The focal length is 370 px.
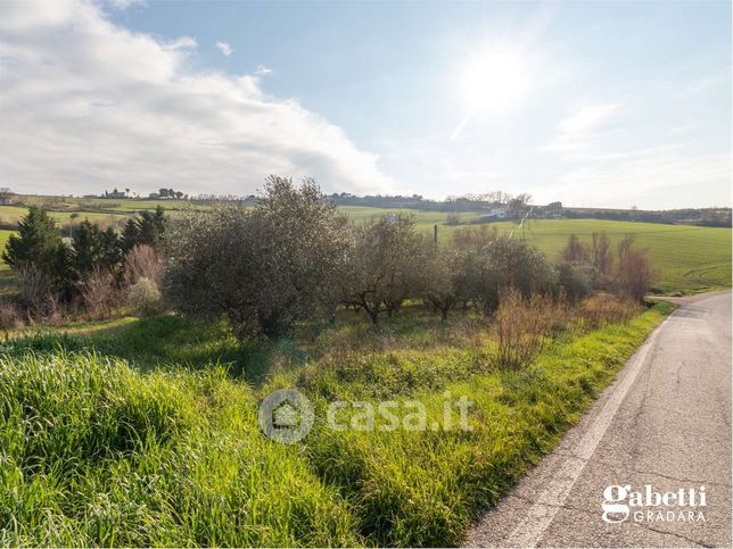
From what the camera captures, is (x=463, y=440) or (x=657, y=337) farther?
(x=657, y=337)

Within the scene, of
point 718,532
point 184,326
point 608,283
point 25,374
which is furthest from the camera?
point 608,283

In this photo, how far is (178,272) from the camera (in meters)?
12.2

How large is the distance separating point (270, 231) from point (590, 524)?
1082 centimetres

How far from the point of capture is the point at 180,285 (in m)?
12.1

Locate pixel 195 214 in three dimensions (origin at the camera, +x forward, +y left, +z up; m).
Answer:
(13.32, 6.17, 2.17)

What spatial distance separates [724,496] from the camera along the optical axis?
4013mm

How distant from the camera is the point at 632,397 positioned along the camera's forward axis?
23.0ft

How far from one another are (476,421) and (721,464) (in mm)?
2995

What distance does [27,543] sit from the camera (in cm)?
271

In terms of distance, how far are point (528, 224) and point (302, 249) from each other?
227ft

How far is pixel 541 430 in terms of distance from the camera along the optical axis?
521 cm

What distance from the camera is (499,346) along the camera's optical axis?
843 cm

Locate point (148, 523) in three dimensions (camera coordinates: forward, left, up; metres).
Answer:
(3.02, 1.78, -2.04)

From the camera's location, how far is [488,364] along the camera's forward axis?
8066 millimetres

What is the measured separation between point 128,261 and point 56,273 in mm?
5142

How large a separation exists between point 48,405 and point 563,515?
5.78 m

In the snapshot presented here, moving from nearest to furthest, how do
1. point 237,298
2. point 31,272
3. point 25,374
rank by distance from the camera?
point 25,374 → point 237,298 → point 31,272

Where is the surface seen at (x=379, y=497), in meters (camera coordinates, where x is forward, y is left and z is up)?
(3.66, -0.13, -2.21)

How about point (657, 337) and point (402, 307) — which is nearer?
point (657, 337)

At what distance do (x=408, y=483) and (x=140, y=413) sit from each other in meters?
3.23

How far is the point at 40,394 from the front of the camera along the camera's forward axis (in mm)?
4423

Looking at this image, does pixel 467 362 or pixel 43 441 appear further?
pixel 467 362
